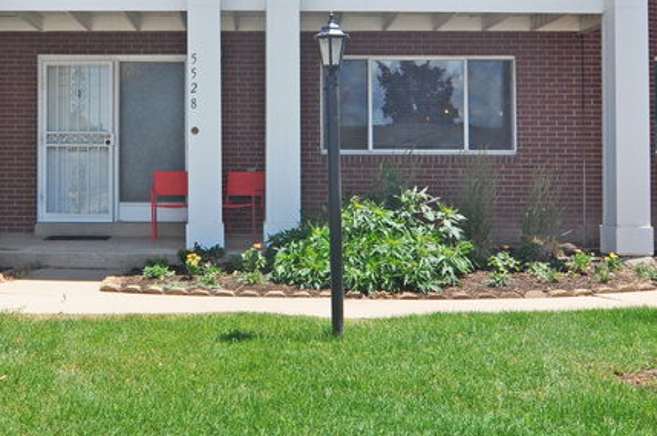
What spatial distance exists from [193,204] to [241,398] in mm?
5070

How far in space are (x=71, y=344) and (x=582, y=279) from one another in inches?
210

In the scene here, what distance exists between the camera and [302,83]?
11629 mm

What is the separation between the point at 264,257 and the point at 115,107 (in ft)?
11.7

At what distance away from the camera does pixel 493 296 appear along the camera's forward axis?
28.1ft

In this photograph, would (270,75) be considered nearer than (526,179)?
Yes

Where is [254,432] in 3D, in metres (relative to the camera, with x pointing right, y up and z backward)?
(-0.37, -1.03, -4.55)

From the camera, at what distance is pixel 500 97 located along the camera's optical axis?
12.0 meters

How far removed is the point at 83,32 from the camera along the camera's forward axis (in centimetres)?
1137

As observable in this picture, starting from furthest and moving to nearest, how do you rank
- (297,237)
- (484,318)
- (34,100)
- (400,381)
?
(34,100), (297,237), (484,318), (400,381)

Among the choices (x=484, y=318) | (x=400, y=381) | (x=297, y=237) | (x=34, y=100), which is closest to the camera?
(x=400, y=381)

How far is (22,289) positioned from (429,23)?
5774 millimetres

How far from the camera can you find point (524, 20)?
36.7ft

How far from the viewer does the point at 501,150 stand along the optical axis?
1195 centimetres

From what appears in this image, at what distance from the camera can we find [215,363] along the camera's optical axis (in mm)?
5690

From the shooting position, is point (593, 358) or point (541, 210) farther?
point (541, 210)

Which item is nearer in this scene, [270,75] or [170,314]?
[170,314]

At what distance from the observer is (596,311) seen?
7631 mm

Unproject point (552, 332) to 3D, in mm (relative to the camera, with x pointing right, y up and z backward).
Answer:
(1544, -779, -6771)

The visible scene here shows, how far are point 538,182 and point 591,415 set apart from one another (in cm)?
572

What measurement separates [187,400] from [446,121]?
7.62 meters

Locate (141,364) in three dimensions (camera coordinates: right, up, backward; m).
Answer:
(-1.16, -0.90, -5.62)

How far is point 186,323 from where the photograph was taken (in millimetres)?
6845
